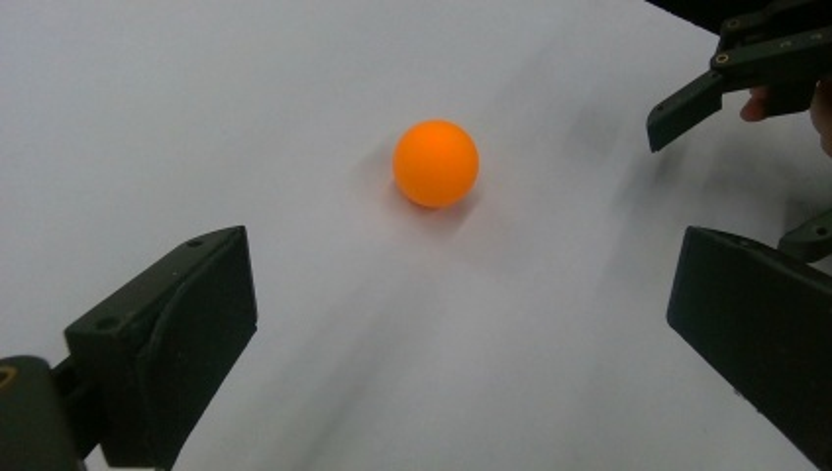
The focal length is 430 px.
Would the orange ball go between two walls 4 inches apart? Answer yes or no. Yes
